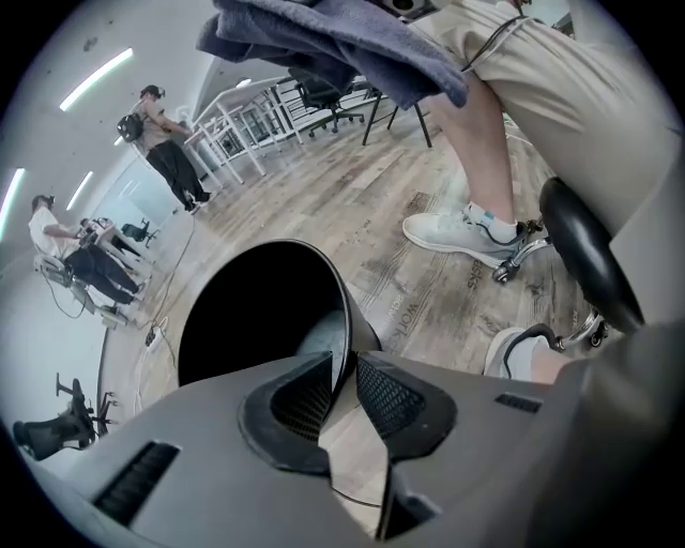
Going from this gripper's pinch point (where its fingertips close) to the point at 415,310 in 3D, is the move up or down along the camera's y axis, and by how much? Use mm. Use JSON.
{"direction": "down", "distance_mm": 30}

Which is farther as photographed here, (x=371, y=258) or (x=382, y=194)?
(x=382, y=194)

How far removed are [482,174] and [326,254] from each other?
1.448ft

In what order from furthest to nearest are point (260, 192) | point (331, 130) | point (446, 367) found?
point (331, 130), point (260, 192), point (446, 367)

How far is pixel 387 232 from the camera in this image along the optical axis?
0.475m

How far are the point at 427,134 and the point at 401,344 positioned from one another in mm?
1055

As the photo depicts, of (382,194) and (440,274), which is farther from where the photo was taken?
(382,194)

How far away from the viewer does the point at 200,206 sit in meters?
1.608

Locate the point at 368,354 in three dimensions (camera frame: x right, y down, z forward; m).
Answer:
(0.017, 0.054, 0.100)

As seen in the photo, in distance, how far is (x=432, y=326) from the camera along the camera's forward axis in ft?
1.012

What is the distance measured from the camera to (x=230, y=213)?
1012mm

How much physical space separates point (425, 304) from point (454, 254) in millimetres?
166

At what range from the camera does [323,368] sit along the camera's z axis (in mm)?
93

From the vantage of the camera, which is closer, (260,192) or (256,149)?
(260,192)

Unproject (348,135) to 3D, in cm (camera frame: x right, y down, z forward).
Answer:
(4.2, -126.5, 120.8)

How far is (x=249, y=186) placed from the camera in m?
1.203

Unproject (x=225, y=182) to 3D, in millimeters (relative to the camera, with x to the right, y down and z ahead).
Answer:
(-1725, -1332, 1858)

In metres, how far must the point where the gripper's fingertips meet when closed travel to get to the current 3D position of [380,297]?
0.282

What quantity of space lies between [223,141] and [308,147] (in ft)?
12.848

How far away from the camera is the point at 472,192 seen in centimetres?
26.9

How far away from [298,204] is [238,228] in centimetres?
40.8

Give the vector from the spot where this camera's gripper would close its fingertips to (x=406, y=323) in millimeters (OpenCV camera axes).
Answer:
(128, 56, 220)

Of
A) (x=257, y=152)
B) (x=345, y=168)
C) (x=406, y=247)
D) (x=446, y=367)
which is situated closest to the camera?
(x=446, y=367)

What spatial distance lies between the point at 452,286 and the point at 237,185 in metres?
2.029

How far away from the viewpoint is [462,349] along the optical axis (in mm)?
265

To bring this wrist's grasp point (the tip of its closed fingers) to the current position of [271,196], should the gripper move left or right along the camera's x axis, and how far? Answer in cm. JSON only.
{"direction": "left", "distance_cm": 45.8}

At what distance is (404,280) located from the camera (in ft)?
1.252
